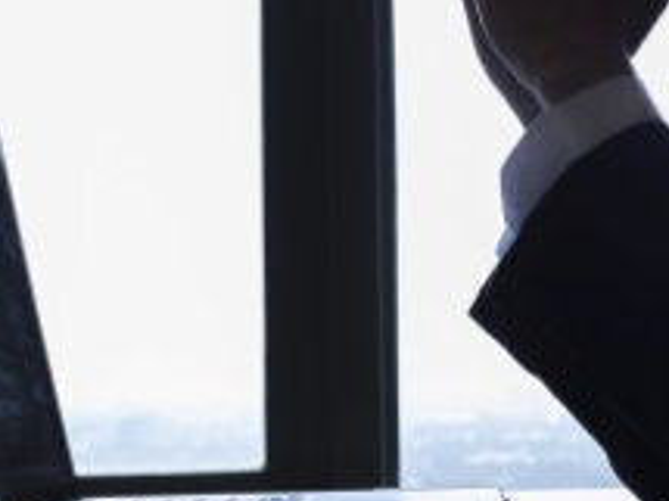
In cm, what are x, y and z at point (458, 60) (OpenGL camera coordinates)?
(16, 24, -202)

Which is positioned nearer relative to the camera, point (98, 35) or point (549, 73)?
point (549, 73)

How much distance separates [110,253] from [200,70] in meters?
0.26

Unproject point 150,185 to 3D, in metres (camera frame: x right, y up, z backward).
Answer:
(-0.23, 0.08, -2.03)

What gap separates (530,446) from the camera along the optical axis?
186 cm

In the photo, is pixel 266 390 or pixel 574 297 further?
pixel 266 390

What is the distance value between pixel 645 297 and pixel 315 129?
3.97 feet

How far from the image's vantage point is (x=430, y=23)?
2018mm

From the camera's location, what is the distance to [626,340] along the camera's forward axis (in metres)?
0.79

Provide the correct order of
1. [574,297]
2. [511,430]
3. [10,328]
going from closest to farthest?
1. [574,297]
2. [10,328]
3. [511,430]

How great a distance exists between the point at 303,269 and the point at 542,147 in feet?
3.69

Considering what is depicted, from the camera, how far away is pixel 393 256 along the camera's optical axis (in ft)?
6.54

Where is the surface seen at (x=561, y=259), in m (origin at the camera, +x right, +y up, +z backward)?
(0.12, 0.00, -0.81)

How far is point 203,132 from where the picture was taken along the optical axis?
2022 millimetres

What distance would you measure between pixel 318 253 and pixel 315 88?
0.68ft

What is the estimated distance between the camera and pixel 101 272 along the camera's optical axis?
2021 millimetres

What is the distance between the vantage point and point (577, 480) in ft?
6.04

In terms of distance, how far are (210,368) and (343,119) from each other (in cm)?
35

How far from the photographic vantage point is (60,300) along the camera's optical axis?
201cm

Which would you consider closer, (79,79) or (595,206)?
(595,206)

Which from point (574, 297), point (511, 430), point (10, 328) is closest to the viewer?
point (574, 297)

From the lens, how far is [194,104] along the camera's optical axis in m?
2.03

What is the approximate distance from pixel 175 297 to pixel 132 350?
0.28 feet
